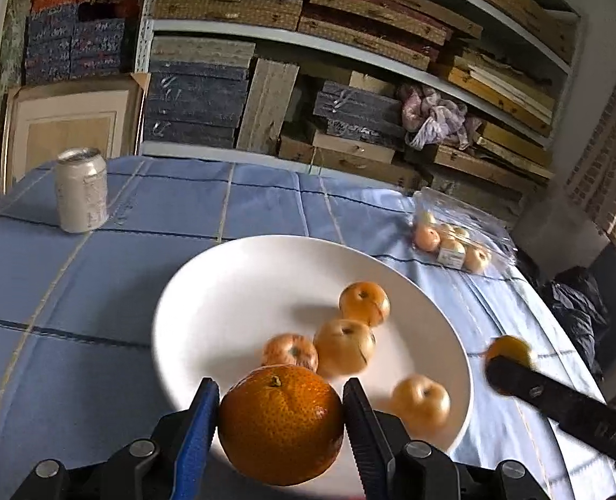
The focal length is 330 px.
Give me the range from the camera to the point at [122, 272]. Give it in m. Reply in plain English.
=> Looking through the camera, the point at [122, 272] is about 0.286 metres away.
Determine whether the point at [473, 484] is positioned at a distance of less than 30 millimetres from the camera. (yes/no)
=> no
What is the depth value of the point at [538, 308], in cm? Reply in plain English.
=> The z-distance from the camera to the point at [538, 308] is 44.1 centimetres.
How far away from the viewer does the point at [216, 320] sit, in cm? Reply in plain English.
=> The distance between the lens and the point at [216, 320] is 25.5 centimetres.
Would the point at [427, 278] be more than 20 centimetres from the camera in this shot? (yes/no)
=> yes
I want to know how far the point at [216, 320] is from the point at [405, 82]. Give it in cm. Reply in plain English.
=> As the crow flies, the point at [216, 320] to the point at [405, 82] is 141.2 centimetres.
